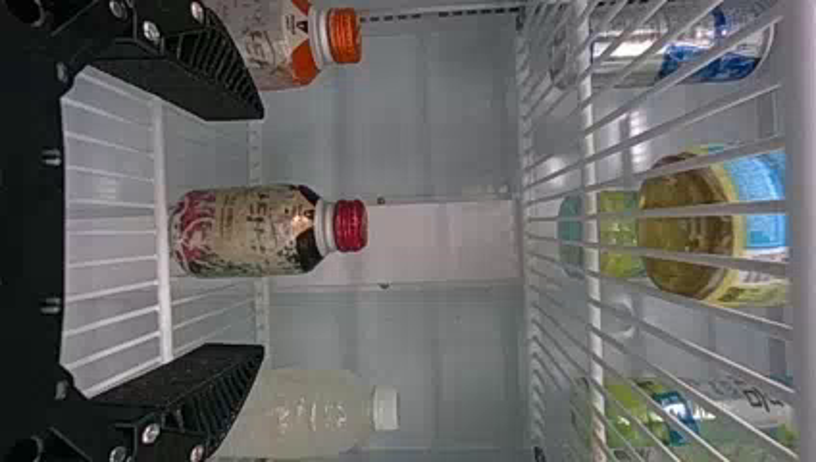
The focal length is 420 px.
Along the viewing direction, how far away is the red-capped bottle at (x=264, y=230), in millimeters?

276 mm

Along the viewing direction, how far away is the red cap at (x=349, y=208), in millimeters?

291 mm

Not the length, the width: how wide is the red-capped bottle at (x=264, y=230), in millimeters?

60 mm

